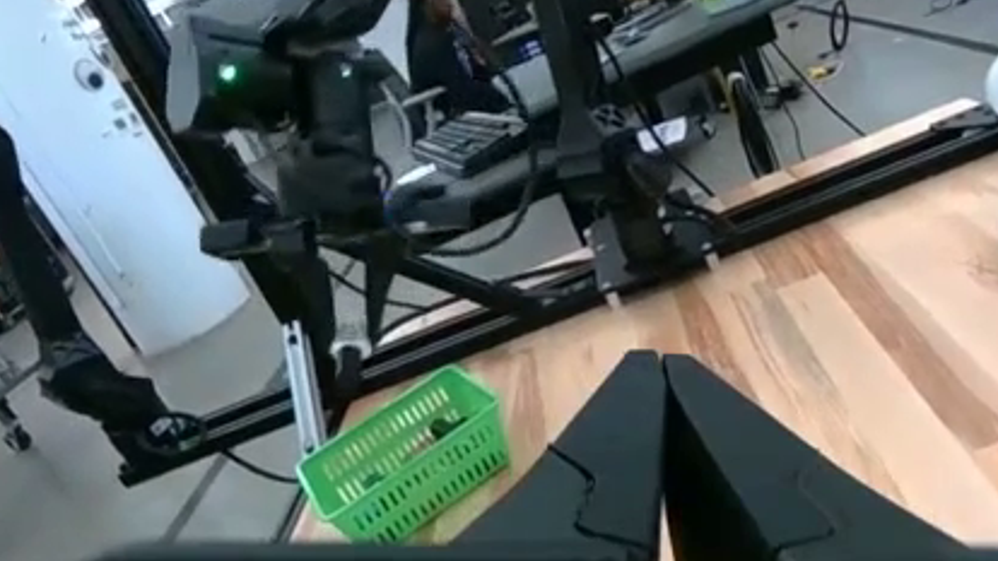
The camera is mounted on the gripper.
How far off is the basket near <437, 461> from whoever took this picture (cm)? That's 57.7 centimeters.
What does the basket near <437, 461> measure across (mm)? That'd be about 160 millimeters.
